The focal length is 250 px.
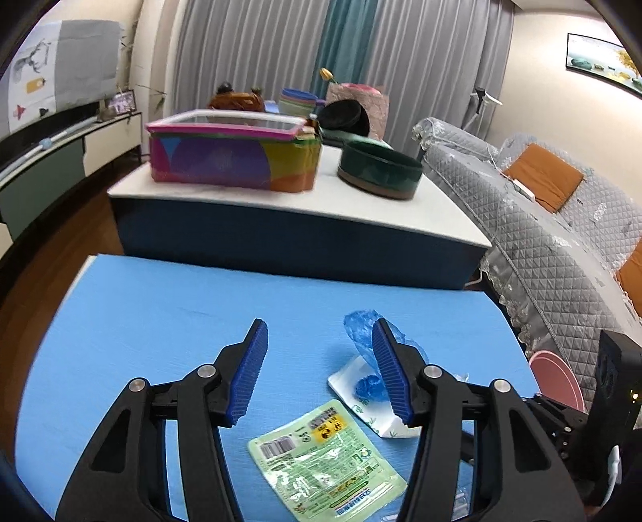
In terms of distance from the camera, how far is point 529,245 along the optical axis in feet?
2.175

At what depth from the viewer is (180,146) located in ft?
0.829

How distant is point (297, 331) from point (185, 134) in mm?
277

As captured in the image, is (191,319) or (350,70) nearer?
(191,319)

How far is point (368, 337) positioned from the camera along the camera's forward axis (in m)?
0.198

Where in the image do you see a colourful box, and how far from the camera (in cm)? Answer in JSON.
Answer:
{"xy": [233, 157], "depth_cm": 27.0}

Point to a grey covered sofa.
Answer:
[562, 225]

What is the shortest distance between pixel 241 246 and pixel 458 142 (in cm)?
176.6

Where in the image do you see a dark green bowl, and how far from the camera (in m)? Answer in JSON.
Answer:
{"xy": [379, 173], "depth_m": 0.344}

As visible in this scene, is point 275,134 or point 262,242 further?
point 262,242

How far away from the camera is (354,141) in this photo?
1.356ft

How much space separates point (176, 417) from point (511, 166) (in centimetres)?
188.6

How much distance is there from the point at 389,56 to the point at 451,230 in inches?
79.12

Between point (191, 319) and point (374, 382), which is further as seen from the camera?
point (191, 319)

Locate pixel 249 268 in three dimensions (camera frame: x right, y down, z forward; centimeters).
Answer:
(-10.0, 1.0, 33.2)

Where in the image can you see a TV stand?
(48, 161)

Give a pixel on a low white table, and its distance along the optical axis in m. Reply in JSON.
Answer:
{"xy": [281, 201], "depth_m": 0.291}

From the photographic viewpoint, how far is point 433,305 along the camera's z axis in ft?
1.133

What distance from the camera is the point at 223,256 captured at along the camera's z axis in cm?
31.8

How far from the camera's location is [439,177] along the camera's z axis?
132.4 cm

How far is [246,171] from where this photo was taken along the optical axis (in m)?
0.285

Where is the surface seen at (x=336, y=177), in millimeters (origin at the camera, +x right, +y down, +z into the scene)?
(24, -139, 393)
